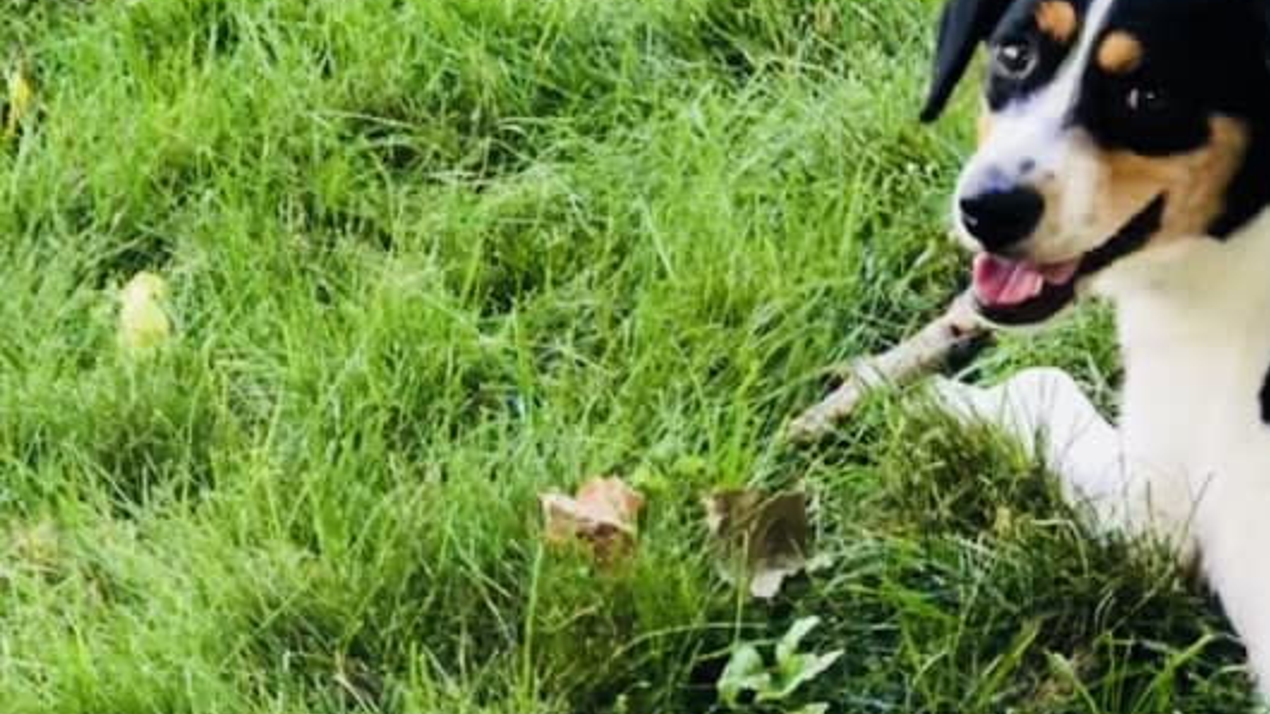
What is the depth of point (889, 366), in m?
2.820
